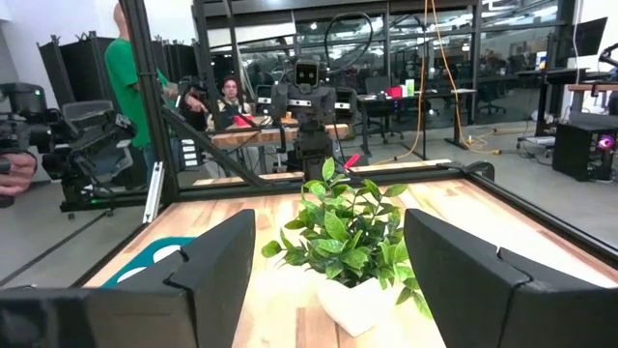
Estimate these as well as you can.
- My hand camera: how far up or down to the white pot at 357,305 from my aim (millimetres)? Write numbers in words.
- Down by one hundred eighty-five millimetres.
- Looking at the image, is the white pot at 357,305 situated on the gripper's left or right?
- Right.
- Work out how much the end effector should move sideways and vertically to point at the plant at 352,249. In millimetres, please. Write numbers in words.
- Right by thirty-two millimetres / down by one hundred twelve millimetres.
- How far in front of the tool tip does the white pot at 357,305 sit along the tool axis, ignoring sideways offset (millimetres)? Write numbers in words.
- One hundred sixty millimetres.
